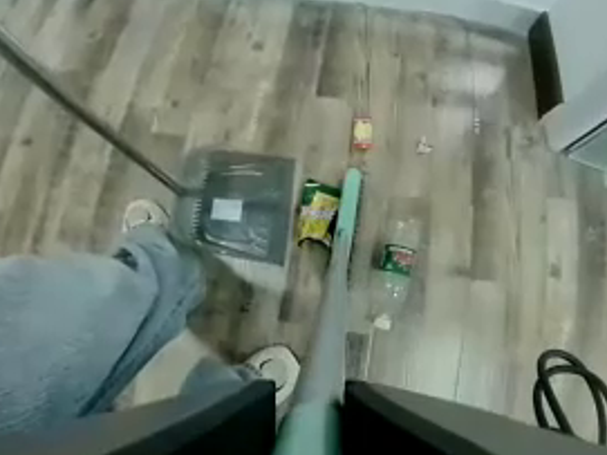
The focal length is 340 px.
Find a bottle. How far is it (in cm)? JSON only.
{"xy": [404, 234], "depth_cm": 78.8}
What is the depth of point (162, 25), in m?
0.949
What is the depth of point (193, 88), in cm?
89.2
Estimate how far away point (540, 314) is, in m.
0.738
